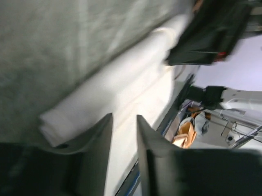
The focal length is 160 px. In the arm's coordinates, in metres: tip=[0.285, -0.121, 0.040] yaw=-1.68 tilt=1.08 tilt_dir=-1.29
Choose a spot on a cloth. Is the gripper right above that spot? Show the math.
Cloth: pixel (123, 81)
Where the gripper would land: (106, 111)
Error right in the image: about 0.025 m
Error up in the image: about 0.023 m
Image right, in the arm's axes = (cos(yaw), sin(yaw)) = (cos(-1.68), sin(-1.68)) = (-0.109, -0.994)
Image up, in the arm's axes = (-sin(yaw), cos(yaw)) = (0.994, -0.109)
Move = error right * image right + error up * image up = 0.025 * (-0.109, -0.994) + 0.023 * (0.994, -0.109) = (0.020, -0.027) m
New position = tip + move = (0.285, -0.121) + (0.020, -0.027) = (0.305, -0.148) m
Length of the move = sqrt(0.020^2 + (-0.027)^2) = 0.034 m
Lined up (within 0.02 m)? 0.034 >= 0.02, so no
